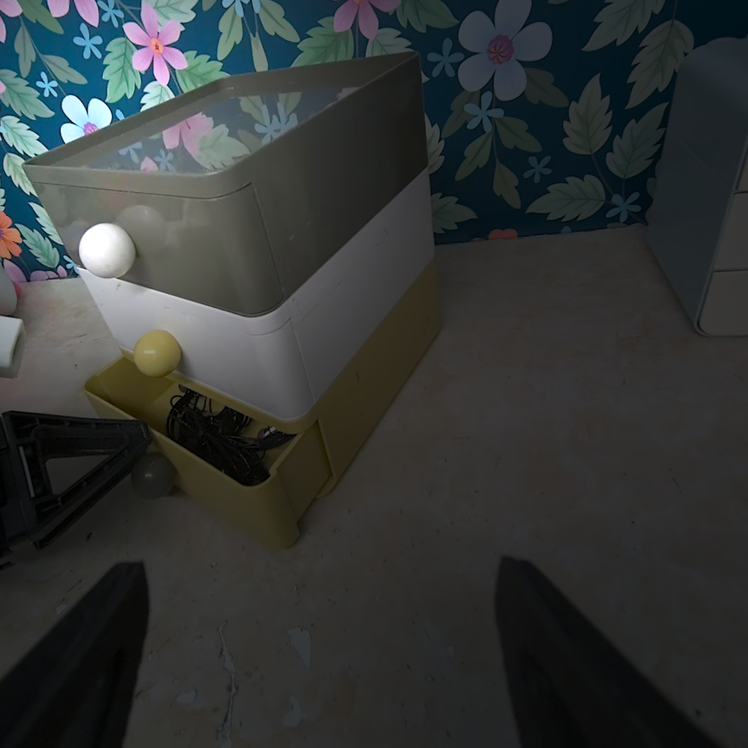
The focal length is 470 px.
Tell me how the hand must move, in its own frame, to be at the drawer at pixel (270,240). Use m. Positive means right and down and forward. (-0.020, -0.021, +0.151)
